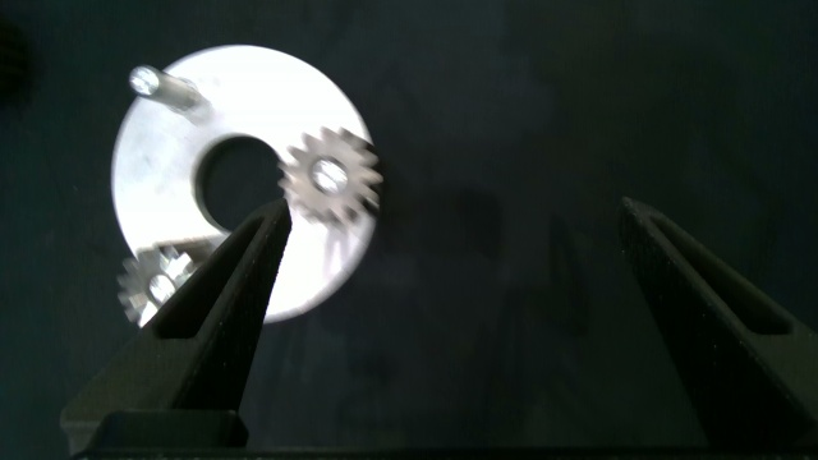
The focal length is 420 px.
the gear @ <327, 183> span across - 46 millimetres
